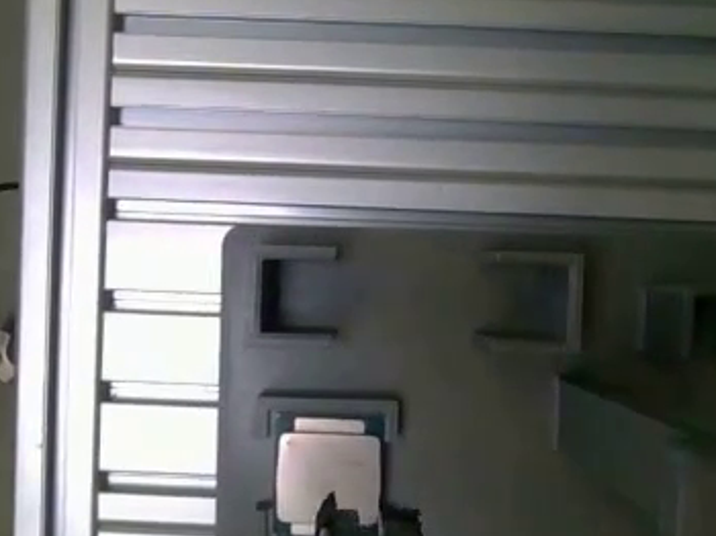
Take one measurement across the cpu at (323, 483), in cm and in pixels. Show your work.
Real size ~ 4.3 cm
Endpoints: (275, 483), (381, 483)
Size in pixels = 381 - 275 = 106 px
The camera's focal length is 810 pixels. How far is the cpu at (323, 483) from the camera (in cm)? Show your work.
Distance = focal length * real size / size in pixels = 810 * 4.3 / 106 = 32.9 cm
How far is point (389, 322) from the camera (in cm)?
34.3
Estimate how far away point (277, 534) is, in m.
0.336
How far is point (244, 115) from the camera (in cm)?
34.8
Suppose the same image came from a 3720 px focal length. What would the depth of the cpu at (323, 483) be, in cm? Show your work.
Distance = focal length * real size / size in pixels = 3720 * 4.3 / 106 = 150.9 cm
